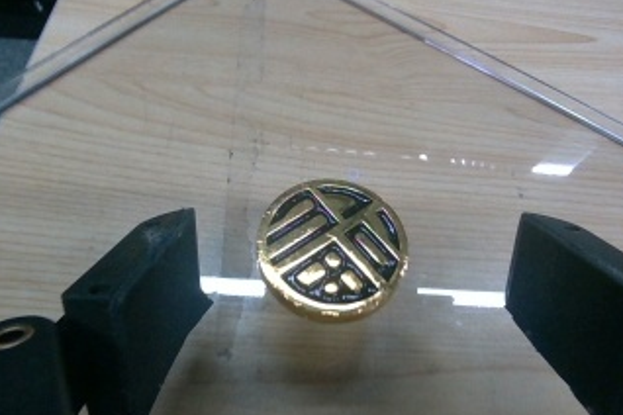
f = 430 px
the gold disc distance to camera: 9.3 centimeters
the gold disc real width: 3.2 centimeters
